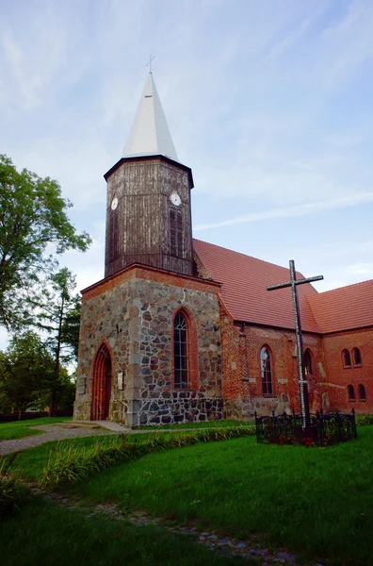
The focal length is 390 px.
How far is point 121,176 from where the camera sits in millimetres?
18609

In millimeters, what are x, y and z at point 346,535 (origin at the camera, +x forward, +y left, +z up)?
(4023, -1650, -2603)

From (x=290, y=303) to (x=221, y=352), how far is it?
749 centimetres

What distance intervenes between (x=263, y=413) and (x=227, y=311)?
4.94 meters

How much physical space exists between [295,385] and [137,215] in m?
11.6

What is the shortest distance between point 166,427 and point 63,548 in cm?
1047

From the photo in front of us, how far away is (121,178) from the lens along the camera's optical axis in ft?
60.6

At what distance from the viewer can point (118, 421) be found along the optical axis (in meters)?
15.1

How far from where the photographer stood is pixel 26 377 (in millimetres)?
28016

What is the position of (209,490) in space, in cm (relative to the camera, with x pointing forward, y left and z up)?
(603, -36, -320)

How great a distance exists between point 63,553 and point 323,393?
21319 millimetres

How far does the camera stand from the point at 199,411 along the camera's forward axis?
16.5m

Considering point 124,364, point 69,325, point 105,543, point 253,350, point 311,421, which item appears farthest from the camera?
point 69,325

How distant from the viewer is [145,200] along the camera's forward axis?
58.9 feet

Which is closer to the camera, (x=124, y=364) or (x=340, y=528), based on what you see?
(x=340, y=528)

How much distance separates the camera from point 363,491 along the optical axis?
562 centimetres

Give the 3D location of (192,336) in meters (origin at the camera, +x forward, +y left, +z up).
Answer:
(17.34, -0.27, -2.37)

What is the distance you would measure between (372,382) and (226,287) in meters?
9.56

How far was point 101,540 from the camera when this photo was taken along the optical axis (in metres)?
4.22

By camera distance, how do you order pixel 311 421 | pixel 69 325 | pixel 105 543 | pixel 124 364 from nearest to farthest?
1. pixel 105 543
2. pixel 311 421
3. pixel 124 364
4. pixel 69 325

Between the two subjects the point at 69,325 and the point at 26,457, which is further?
the point at 69,325

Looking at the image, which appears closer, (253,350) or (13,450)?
(13,450)

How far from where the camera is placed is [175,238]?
1817 centimetres
